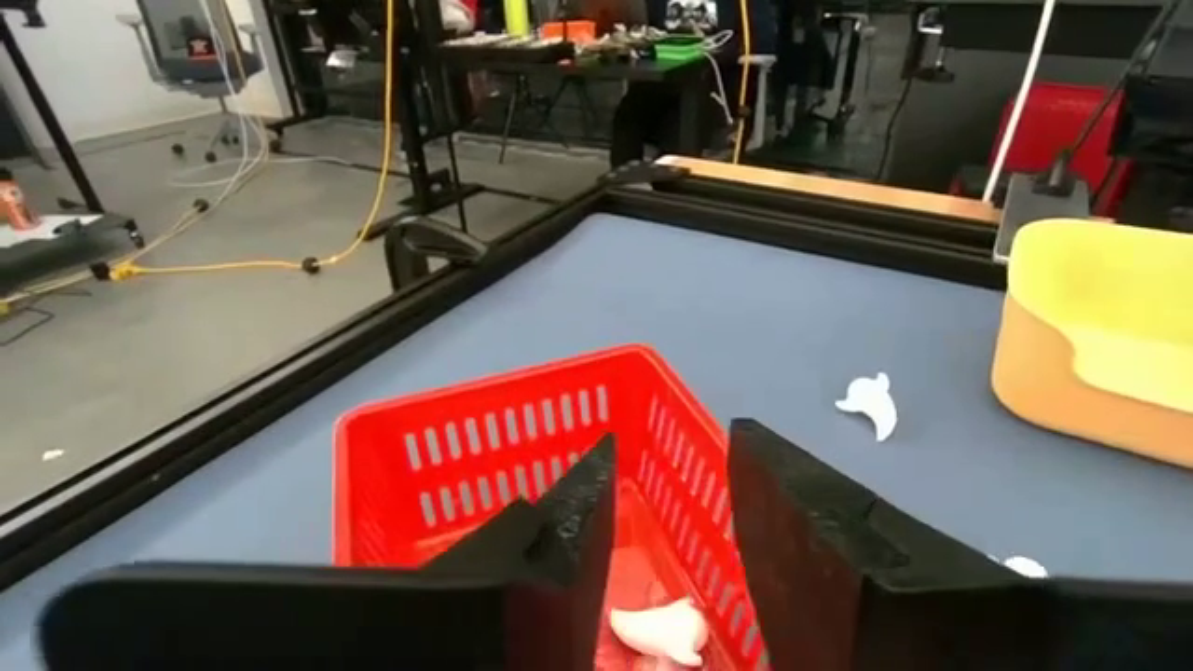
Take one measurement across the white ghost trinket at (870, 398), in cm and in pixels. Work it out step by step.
Real span ≈ 2.5 cm
Endpoints: (851, 382), (895, 418)
Span in pixels = √((895 - 851)² + (418 - 382)²) = 57 px
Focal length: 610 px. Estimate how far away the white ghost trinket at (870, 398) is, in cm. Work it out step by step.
Depth = focal length · real span / span in pixels = 610 · 2.5 / 57 = 26.8 cm
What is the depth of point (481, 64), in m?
1.94
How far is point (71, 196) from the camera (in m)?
2.82
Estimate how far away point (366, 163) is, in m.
3.56
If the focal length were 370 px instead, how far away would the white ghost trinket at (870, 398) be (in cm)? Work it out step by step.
Depth = focal length · real span / span in pixels = 370 · 2.5 / 57 = 16.2 cm
